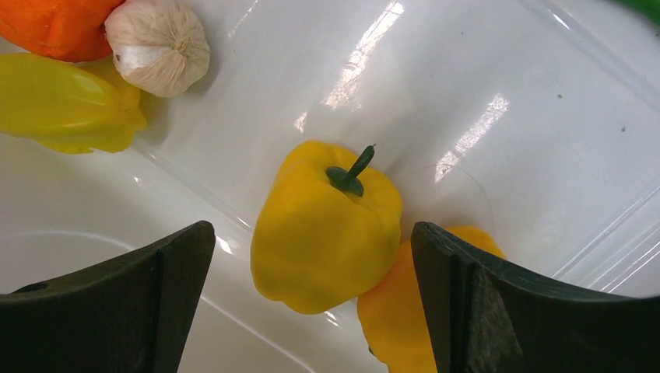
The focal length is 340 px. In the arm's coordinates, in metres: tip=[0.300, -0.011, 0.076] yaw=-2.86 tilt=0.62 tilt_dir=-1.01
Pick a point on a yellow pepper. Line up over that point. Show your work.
Yellow pepper: pixel (326, 237)
Spot straight below the gripper: (311, 228)
Gap right in the image ≈ 0.007 m
Gap up in the image ≈ -0.002 m
Image right, in the arm's axes = (cos(yaw), sin(yaw)) = (cos(-2.86), sin(-2.86)) = (-0.961, -0.278)
Image up, in the arm's axes = (-sin(yaw), cos(yaw)) = (0.278, -0.961)
Move = gap right × image right + gap up × image up = 0.007 × (-0.961, -0.278) + (-0.002) × (0.278, -0.961) = (-0.007, 0.000) m
Target = tip + move = (0.300, -0.011) + (-0.007, 0.000) = (0.293, -0.011) m
Length of the move = √((-0.007)² + 0.000²) = 0.007 m
Lined up already (within 0.02 m)? 0.007 < 0.02, so yes
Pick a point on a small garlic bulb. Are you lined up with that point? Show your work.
Small garlic bulb: pixel (154, 29)
Spot straight below the gripper: (311, 228)
Gap right in the image ≈ -0.081 m
Gap up in the image ≈ 0.086 m
Image right, in the arm's axes = (cos(yaw), sin(yaw)) = (cos(-2.86), sin(-2.86)) = (-0.961, -0.278)
Image up, in the arm's axes = (-sin(yaw), cos(yaw)) = (0.278, -0.961)
Move = gap right × image right + gap up × image up = -0.081 × (-0.961, -0.278) + 0.086 × (0.278, -0.961) = (0.102, -0.060) m
Target = tip + move = (0.300, -0.011) + (0.102, -0.060) = (0.402, -0.071) m
Length of the move = √(0.102² + (-0.060)²) = 0.118 m
Lined up (within 0.02 m)? 0.118 ≥ 0.02, so no
